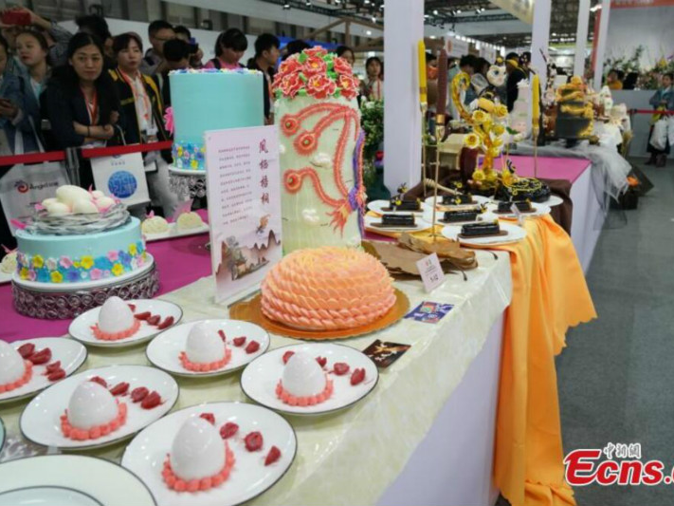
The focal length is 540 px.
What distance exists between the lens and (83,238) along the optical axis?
90 cm

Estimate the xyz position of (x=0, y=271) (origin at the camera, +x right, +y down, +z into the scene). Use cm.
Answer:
(-69, 4, 113)

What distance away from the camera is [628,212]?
495 cm

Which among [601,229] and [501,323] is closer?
[501,323]

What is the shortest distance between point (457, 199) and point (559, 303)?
449 millimetres

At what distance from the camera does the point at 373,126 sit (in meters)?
1.98

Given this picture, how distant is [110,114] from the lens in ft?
7.79

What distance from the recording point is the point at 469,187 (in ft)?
6.26

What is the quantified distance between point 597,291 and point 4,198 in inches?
118

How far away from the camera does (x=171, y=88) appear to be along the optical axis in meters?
1.22

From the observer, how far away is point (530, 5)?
13.8 ft

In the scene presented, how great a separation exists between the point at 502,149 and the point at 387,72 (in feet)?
1.72

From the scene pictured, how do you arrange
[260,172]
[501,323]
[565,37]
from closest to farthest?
[260,172]
[501,323]
[565,37]

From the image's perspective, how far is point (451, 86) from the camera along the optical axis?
2.09 m

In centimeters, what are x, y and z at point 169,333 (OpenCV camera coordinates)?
(-24, 12, 78)

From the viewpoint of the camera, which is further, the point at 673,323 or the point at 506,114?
the point at 673,323

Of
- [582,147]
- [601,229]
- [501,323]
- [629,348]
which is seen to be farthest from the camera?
[601,229]

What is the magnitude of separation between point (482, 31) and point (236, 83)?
1510 centimetres

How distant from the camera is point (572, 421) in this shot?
1.86 metres

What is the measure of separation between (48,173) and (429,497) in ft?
6.77

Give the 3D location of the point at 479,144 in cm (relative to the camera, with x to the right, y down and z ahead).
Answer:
(49, -37, 185)

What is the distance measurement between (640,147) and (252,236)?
9840 millimetres
